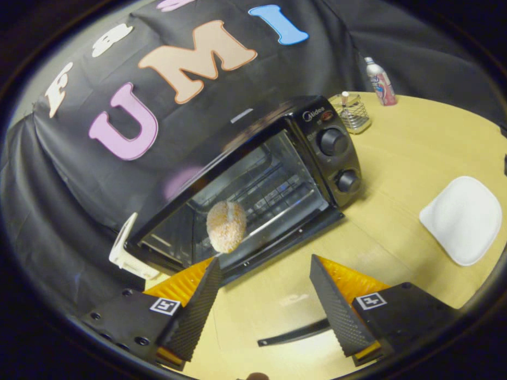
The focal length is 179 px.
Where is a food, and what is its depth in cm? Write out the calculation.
Pixel: (227, 226)
Edge pixels: (206, 227), (246, 227)
Apparent span = 246 - 206 = 40 px
Real span ≈ 5.2 cm
Distance = focal length × real span / apparent span = 179 × 5.2 / 40 = 23.3 cm
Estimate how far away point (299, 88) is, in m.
0.583
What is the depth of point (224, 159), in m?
0.166
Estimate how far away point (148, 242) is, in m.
0.192
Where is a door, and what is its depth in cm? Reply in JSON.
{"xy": [288, 239], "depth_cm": 24.3}
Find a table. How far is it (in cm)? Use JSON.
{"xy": [403, 150], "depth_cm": 27.6}
